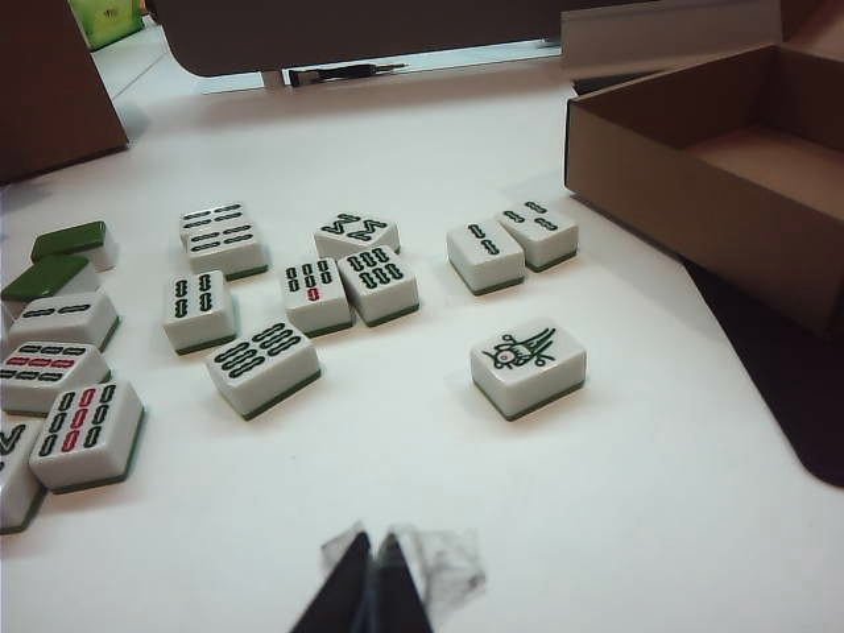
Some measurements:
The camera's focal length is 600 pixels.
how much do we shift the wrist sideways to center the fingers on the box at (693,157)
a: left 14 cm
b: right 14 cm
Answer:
b
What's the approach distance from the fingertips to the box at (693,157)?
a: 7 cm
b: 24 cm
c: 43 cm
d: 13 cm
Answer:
b
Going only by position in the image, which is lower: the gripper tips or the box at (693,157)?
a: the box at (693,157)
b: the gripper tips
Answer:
b
